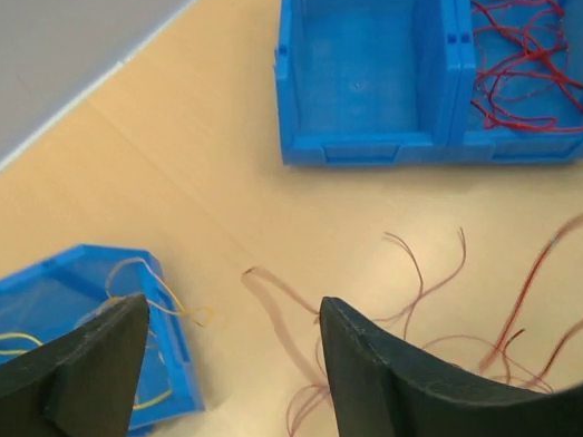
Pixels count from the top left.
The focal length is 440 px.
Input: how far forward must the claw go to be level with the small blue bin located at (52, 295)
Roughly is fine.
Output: Depth-wise, along the approach, the small blue bin located at (52, 295) lies in front of the fingers by 14 cm.
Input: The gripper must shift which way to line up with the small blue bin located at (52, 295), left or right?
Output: To line up with the small blue bin located at (52, 295), the gripper must shift left.
